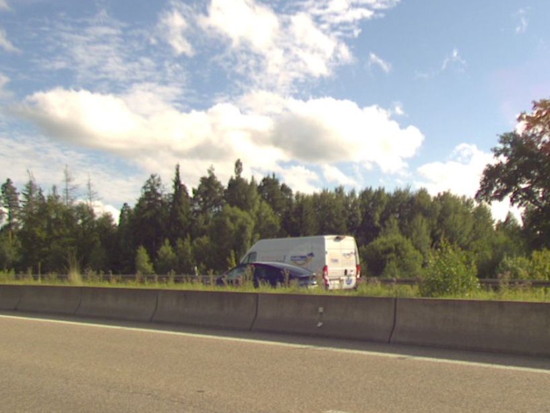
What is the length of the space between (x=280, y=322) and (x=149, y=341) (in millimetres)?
2640

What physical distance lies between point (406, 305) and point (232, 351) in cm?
313

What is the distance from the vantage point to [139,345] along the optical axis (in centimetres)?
1215

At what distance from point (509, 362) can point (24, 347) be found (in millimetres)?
8303

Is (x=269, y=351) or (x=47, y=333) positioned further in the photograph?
(x=47, y=333)

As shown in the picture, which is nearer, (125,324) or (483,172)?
(125,324)

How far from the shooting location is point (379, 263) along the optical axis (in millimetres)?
21357

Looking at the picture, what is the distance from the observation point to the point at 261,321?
1404cm

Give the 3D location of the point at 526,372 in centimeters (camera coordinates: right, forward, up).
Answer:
(328, 852, -211)

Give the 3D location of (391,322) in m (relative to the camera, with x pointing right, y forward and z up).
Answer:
(2.09, 11.88, -2.02)

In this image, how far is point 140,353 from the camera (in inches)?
432

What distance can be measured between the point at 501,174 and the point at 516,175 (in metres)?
4.84

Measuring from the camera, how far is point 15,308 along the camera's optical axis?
2125 cm

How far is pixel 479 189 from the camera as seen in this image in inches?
2826

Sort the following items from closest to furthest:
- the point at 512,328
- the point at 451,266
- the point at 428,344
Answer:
the point at 512,328 < the point at 428,344 < the point at 451,266

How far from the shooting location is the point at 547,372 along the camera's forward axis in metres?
8.50

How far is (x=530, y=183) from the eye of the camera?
74974 millimetres

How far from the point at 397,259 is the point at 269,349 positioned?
11.3 meters

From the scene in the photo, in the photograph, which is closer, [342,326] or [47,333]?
[342,326]

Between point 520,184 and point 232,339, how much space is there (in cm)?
6247

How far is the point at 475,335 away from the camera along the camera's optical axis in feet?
35.0

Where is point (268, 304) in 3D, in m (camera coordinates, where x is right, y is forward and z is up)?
(-0.12, 14.00, -2.01)

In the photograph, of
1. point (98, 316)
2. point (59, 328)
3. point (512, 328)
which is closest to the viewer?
point (512, 328)
